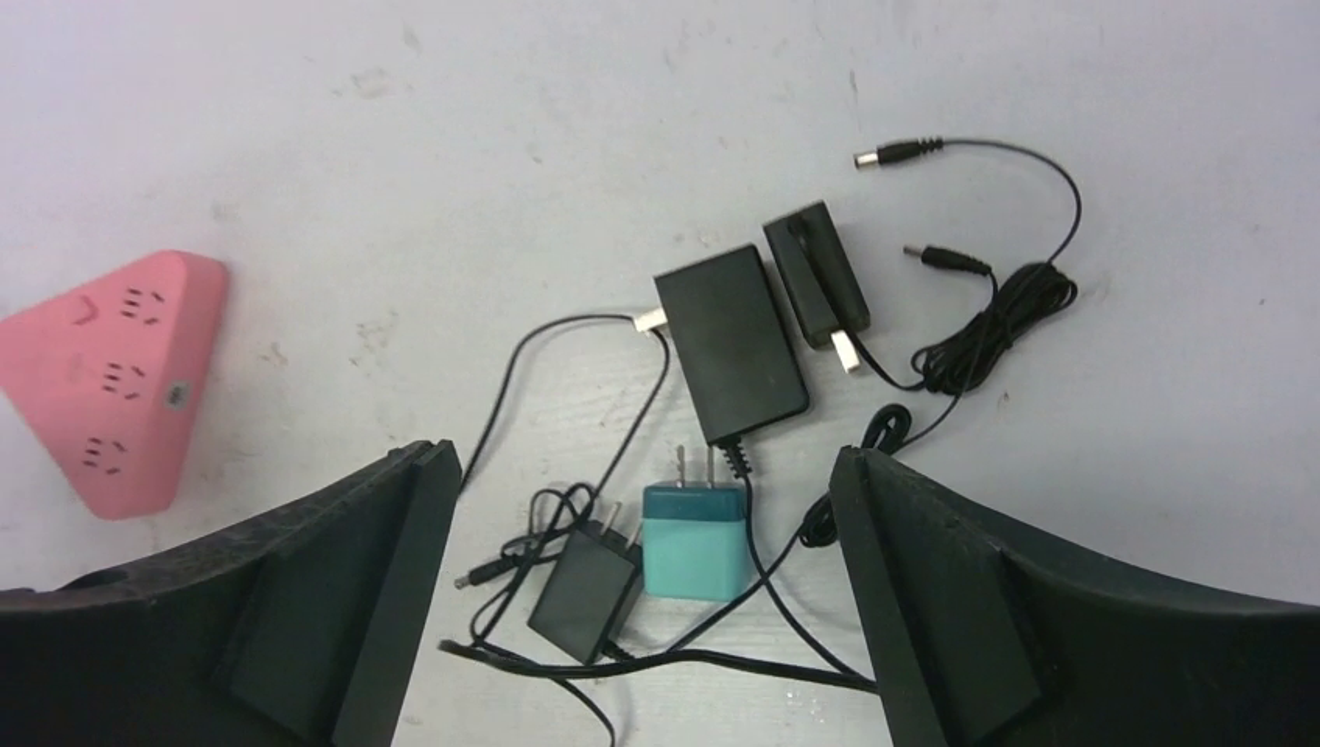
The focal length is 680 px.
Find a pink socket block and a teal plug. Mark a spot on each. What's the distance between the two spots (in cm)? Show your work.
Pink socket block: pixel (108, 349), depth ~ 36.4 cm
Teal plug: pixel (695, 514), depth ~ 27.0 cm
Offset in the image plane ~ 32.2 cm
Depth offset = 36.4 - 27.0 = 9.4 cm
Total distance = sqrt(offset in the image plane**2 + depth offset**2) = sqrt(32.2**2 + 9.4**2) = 33.5 cm
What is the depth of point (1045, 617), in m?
0.069
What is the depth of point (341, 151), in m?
0.374
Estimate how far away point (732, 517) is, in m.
0.267
